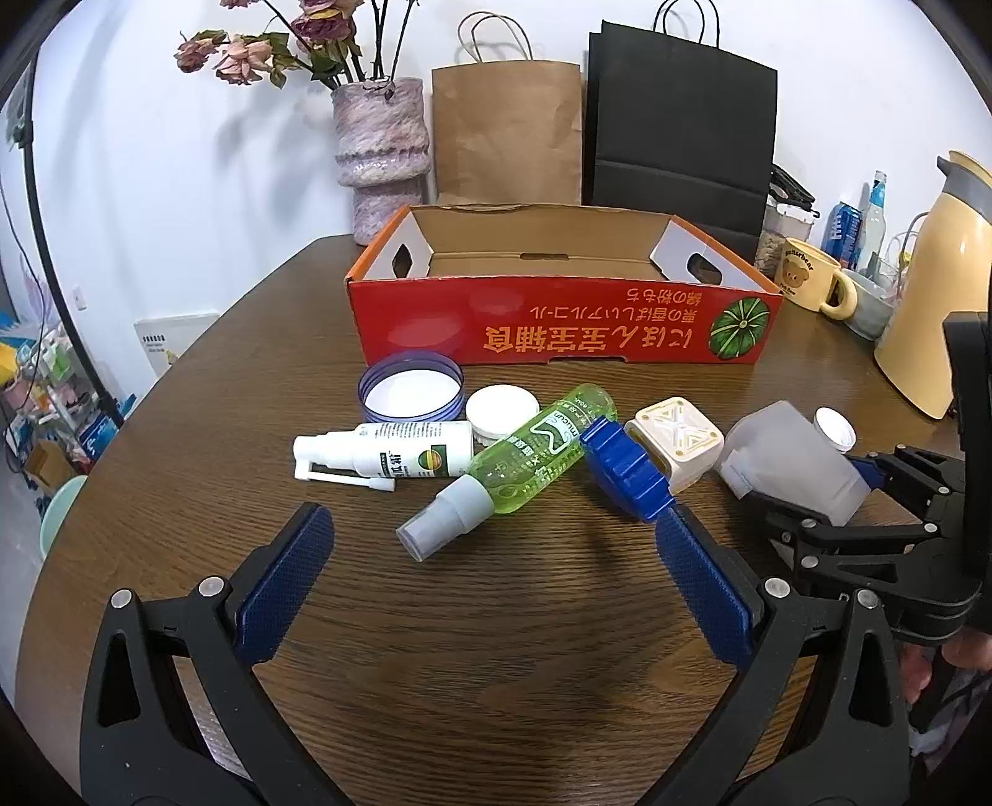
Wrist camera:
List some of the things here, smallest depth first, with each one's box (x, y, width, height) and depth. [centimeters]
- blue plastic cap: [580, 417, 95, 106], 14.3 cm
- green spray bottle: [397, 384, 221, 177], 16.4 cm
- white round lid: [466, 384, 74, 57], 20.9 cm
- red cardboard box: [346, 205, 436, 160], 22.4 cm
- purple jar lid: [358, 351, 106, 71], 24.6 cm
- blue plastic cap: [358, 351, 107, 72], 25.2 cm
- black paper bag: [583, 22, 194, 240], 34.3 cm
- brown paper bag: [432, 12, 150, 193], 41.4 cm

